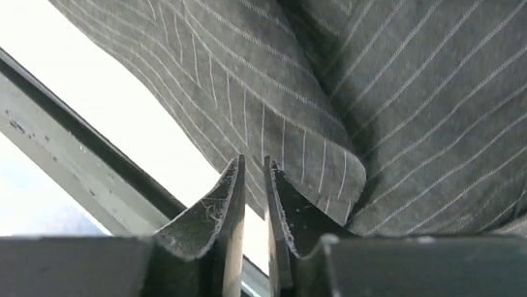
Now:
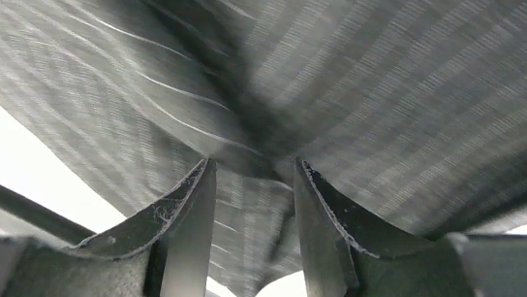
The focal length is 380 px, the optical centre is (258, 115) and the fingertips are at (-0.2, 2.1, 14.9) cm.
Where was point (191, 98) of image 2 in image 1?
[298, 98]
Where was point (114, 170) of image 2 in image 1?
[232, 150]
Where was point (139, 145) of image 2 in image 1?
[258, 130]
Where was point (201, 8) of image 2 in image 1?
[304, 29]
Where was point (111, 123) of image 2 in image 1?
[240, 114]
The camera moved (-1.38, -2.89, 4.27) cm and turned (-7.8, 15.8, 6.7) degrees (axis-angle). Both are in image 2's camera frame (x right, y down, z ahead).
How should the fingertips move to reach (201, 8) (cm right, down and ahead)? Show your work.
Match in image 1: (304, 29)
Lens distortion: small
Without the rotation = (304, 29) rotated by (7.8, -15.8, -6.7) degrees = (184, -27)
Disparity in y = -27 − 8 = -35 px
Pixels from centre = -27 − 115 = -142 px
Depth = (focal length × move down − pixels from centre × move ahead) / disparity = (380 × (-2.89) − (-142) × 4.27) / (-35) = (-1098.2 − (-606.34)) / (-35) = -491.86 / (-35) = 14.1 cm
Right of the camera = (x − centre x) × depth / focal length = (201 − 258) × 14.1 / 380 = -2.1 cm
Down from the camera = (y − centre y) × depth / focal length = (8 − 115) × 14.1 / 380 = -4.0 cm
Offset = (right, down, depth) − fingertips = (-2.1, -4.0, 14.1) − (-0.2, 2.1, 14.9) = (-1.9, -6.1, -0.8) cm
Would the fingertips close on that exact spot? no
